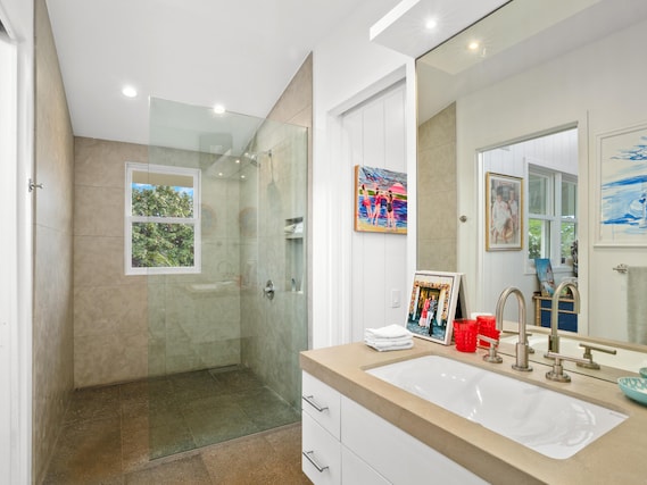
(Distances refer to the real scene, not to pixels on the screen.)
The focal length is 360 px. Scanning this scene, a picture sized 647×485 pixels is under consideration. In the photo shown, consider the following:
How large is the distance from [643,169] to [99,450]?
9.79 feet

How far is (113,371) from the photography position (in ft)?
11.3

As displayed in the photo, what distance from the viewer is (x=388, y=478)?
2.99 ft

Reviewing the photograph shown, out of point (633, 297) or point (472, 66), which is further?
point (472, 66)

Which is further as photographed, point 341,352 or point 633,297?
point 341,352

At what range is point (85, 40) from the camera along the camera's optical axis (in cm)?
212

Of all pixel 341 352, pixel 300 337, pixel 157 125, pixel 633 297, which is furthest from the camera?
pixel 300 337

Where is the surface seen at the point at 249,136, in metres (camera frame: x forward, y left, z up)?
(2.40, 0.50, 0.71)

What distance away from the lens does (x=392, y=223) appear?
239cm

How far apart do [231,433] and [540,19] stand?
8.62 feet

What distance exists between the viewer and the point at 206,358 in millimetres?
2324

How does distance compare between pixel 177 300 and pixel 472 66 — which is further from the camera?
pixel 177 300

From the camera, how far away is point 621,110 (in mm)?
1010

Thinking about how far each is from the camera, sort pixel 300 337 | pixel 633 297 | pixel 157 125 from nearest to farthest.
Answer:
1. pixel 633 297
2. pixel 157 125
3. pixel 300 337

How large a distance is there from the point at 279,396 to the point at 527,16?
8.33ft

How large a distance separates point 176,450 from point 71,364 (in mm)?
1641

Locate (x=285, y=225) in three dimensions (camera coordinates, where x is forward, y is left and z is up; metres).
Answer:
(2.54, 0.27, 0.12)

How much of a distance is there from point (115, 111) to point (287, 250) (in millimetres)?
1911

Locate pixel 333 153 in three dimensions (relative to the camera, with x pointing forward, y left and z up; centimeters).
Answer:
(232, -7, 58)

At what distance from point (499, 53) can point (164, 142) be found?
1804 millimetres

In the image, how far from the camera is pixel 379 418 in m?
0.96

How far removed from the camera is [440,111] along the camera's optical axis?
5.11 feet

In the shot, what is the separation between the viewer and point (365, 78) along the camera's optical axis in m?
1.93
